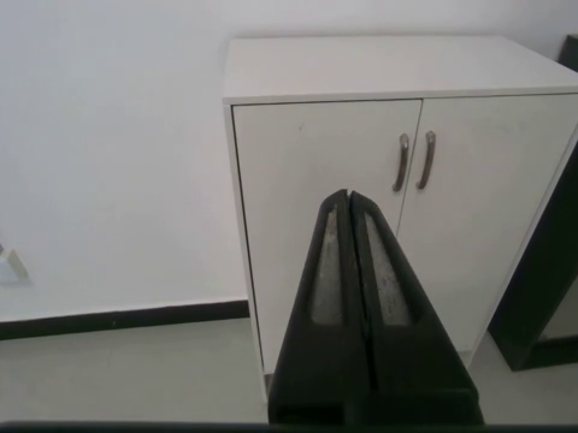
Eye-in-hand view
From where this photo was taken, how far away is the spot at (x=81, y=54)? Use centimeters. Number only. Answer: 64.9
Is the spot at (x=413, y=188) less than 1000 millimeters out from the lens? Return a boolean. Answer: true
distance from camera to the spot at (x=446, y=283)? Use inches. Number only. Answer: 26.7
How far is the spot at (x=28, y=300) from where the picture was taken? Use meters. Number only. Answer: 0.965
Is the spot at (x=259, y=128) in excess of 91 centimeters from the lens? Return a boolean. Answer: false
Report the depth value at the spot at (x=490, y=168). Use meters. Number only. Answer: 0.535
